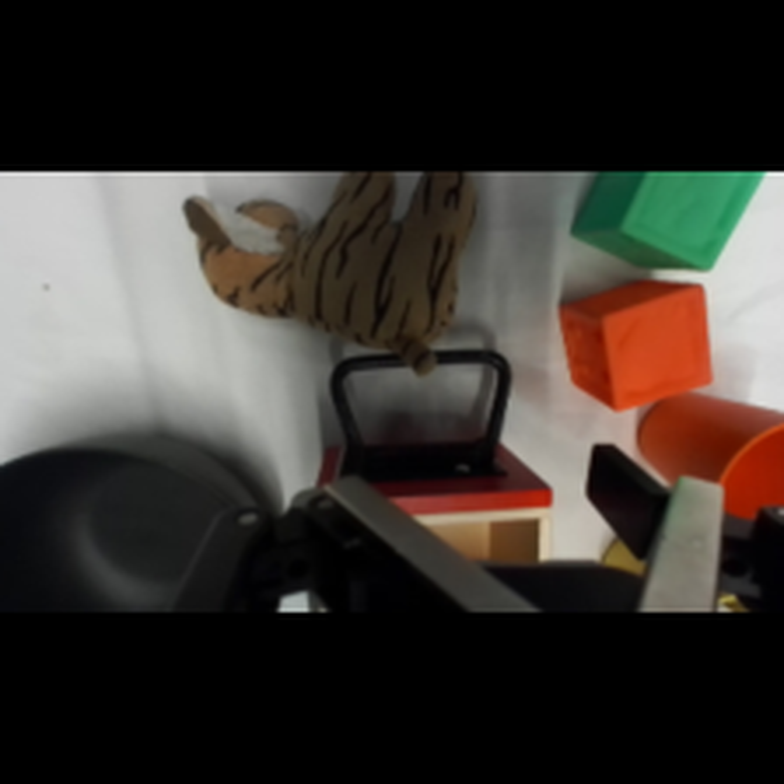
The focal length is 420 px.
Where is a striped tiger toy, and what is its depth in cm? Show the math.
Location: (341, 264)
Edge pixels: (204, 273), (456, 273)
Size in pixels = 456 − 204 = 252 px
True size ≈ 12.4 cm
Depth = focal length × true size / size in pixels = 420 × 12.4 / 252 = 20.7 cm
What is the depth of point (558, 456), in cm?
30.2
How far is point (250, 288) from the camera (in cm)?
20.9
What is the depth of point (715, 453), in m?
0.231
